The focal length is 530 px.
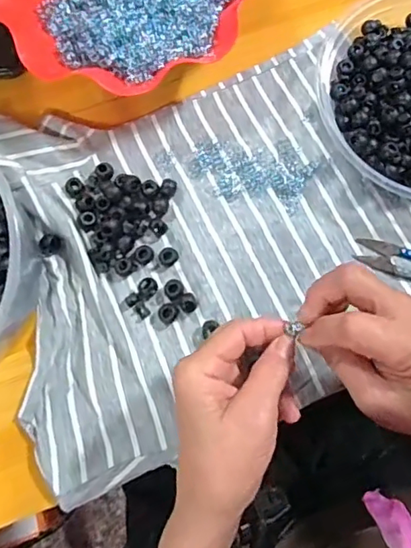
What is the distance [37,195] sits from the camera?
0.448 meters

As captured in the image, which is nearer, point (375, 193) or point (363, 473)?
point (375, 193)

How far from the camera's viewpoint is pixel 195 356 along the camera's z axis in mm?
337

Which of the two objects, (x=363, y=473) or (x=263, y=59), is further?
(x=363, y=473)

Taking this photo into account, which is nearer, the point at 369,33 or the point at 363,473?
the point at 369,33

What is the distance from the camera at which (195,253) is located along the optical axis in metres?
0.442

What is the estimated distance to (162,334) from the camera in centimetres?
43.9

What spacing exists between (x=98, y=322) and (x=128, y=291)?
32 mm

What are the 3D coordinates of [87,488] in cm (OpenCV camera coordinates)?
(-8.2, 14.7, 42.9)

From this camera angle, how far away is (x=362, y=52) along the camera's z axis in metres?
0.425

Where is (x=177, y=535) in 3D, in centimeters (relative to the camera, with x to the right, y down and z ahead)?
(-1.3, 14.5, 34.6)

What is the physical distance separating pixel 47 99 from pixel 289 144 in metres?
0.231

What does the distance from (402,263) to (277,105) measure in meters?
0.175

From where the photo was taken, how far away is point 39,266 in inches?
17.64

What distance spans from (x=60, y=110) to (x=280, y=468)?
40.9 cm

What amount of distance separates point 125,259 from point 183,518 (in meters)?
0.188

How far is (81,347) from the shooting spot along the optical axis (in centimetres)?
44.3

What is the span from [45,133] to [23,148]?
2.1 cm

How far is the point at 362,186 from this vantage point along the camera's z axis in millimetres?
435

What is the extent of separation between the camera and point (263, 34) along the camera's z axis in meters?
0.457

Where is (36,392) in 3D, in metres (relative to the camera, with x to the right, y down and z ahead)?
(-0.124, 0.082, 0.437)
